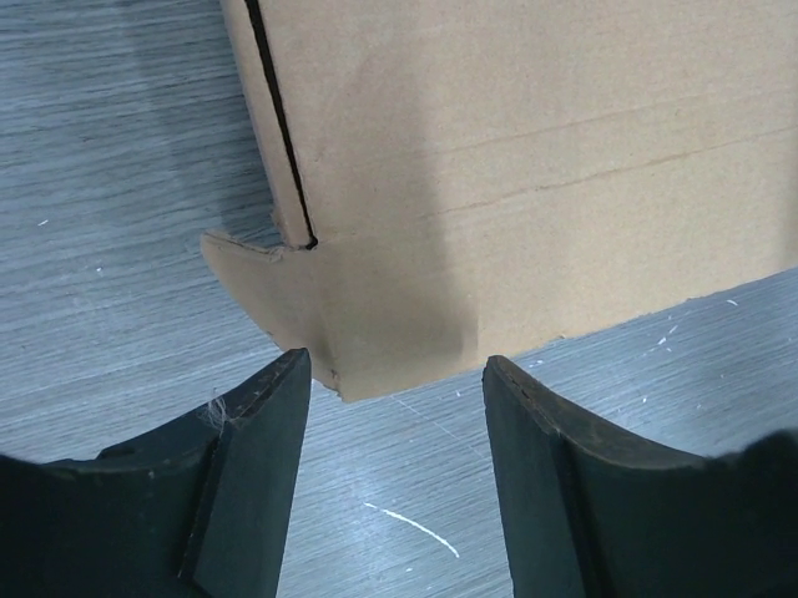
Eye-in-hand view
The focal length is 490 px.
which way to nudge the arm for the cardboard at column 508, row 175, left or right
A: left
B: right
B: right
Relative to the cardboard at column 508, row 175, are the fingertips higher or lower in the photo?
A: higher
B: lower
B: lower
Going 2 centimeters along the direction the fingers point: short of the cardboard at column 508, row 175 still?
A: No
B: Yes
B: Yes
